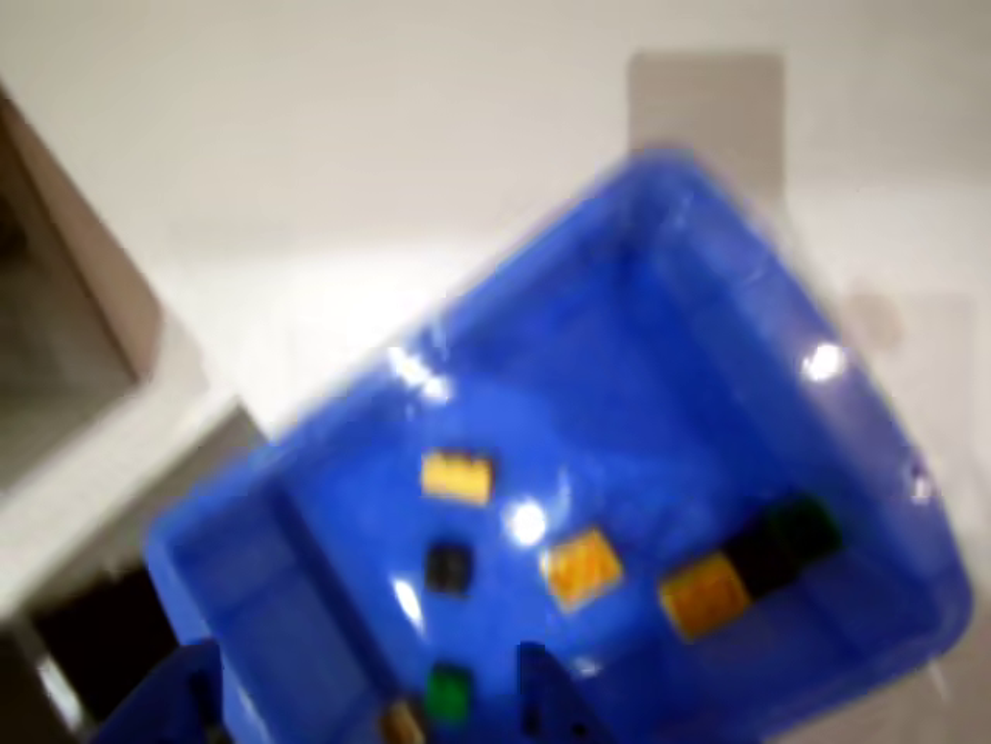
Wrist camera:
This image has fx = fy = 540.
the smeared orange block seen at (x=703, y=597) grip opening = 30 mm.
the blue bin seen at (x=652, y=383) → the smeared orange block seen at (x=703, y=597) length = 83 mm.
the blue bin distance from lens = 213 mm.
